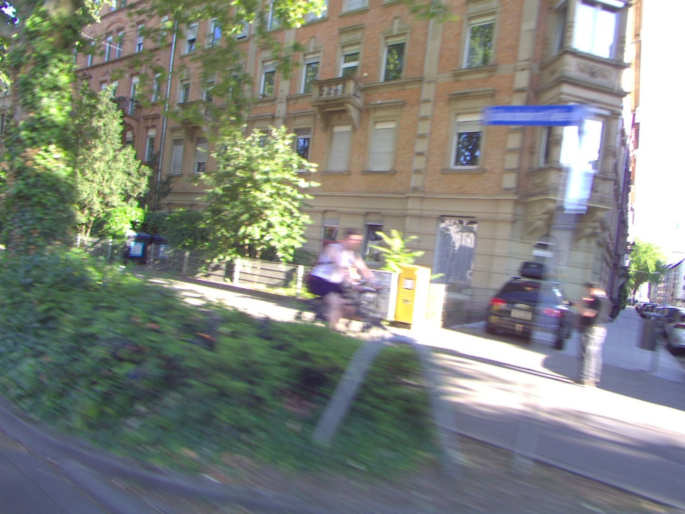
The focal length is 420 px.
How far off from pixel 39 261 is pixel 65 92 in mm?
3157

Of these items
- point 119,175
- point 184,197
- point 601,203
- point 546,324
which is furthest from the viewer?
point 184,197

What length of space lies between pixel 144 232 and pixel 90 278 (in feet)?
53.3

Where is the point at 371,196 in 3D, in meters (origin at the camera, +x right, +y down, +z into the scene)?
(1.24, -2.39, 17.45)

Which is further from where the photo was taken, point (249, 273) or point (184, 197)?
point (184, 197)

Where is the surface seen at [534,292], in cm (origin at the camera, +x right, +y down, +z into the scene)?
(443, 78, 948)

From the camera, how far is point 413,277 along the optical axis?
29.7 feet

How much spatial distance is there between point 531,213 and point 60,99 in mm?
12877

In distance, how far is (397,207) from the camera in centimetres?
1684

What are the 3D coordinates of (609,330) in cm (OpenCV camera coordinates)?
(1108, 290, 1681)

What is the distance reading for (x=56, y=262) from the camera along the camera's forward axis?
5704 mm

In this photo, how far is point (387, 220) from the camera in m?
17.1

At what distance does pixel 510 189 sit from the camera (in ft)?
46.1

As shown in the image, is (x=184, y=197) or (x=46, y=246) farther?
(x=184, y=197)

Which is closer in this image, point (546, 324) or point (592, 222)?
point (546, 324)

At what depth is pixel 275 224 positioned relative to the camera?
1296 cm

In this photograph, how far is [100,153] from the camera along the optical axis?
2070 cm

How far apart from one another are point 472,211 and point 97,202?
1669 cm

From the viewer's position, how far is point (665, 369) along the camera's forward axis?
8.60m

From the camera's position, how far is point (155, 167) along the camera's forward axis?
23170 millimetres

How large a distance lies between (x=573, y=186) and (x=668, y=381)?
21.5 ft

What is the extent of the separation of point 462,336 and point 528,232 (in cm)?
687

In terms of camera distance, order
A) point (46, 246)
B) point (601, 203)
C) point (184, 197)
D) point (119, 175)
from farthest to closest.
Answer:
1. point (184, 197)
2. point (119, 175)
3. point (601, 203)
4. point (46, 246)
